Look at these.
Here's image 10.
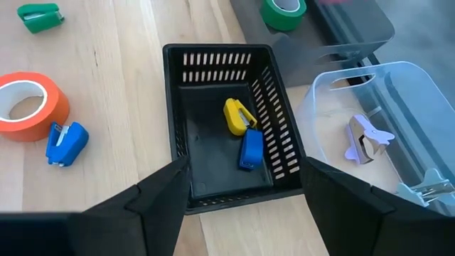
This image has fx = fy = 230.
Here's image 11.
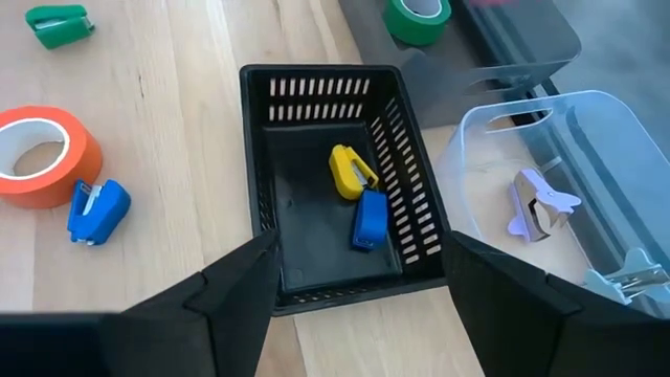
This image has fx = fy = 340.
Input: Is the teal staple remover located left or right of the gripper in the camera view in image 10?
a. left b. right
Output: a. left
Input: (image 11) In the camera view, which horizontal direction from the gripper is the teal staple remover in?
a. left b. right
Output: a. left
